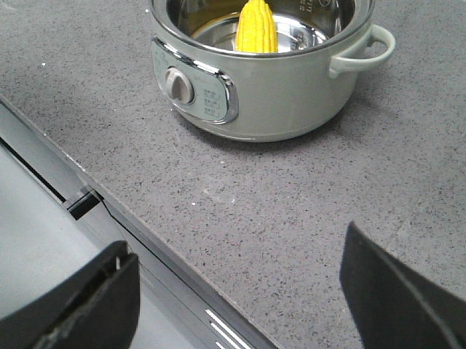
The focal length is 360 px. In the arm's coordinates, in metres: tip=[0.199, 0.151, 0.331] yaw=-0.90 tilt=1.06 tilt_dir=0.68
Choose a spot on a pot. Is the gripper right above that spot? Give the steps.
Pot: pixel (242, 96)
Where the gripper would land: below the picture
Gap right in the picture ~ 0.005 m
Gap up in the picture ~ 0.227 m
Picture right, in the arm's axes = (cos(yaw), sin(yaw)) = (cos(-0.90), sin(-0.90)) = (0.622, -0.783)
Picture up, in the arm's axes = (-sin(yaw), cos(yaw)) = (0.783, 0.622)
Move = gap right * picture right + gap up * picture up = 0.005 * (0.622, -0.783) + 0.227 * (0.783, 0.622) = (0.181, 0.137) m
Goal = tip + move = (0.199, 0.151) + (0.181, 0.137) = (0.380, 0.288) m
Length of the move = sqrt(0.181**2 + 0.137**2) = 0.227 m
Lined up (within 0.02 m)? 0.227 >= 0.02, so no
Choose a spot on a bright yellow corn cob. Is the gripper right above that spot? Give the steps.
Bright yellow corn cob: pixel (256, 33)
Where the gripper would land: below the picture
Gap right in the picture ~ 0.024 m
Gap up in the picture ~ 0.324 m
Picture right, in the arm's axes = (cos(yaw), sin(yaw)) = (cos(-0.90), sin(-0.90)) = (0.622, -0.783)
Picture up, in the arm's axes = (-sin(yaw), cos(yaw)) = (0.783, 0.622)
Move = gap right * picture right + gap up * picture up = 0.024 * (0.622, -0.783) + 0.324 * (0.783, 0.622) = (0.269, 0.183) m
Goal = tip + move = (0.199, 0.151) + (0.269, 0.183) = (0.468, 0.334) m
Length of the move = sqrt(0.269**2 + 0.183**2) = 0.325 m
Lined up (within 0.02 m)? 0.325 >= 0.02, so no
